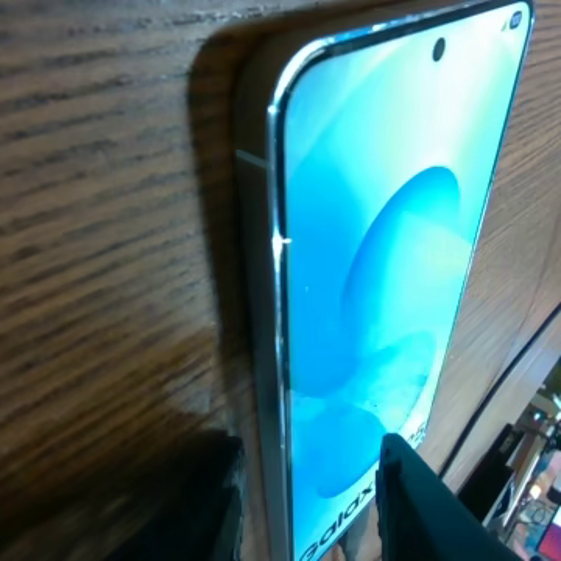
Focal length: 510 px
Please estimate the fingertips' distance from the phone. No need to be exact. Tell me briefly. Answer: Estimated at 7 centimetres.
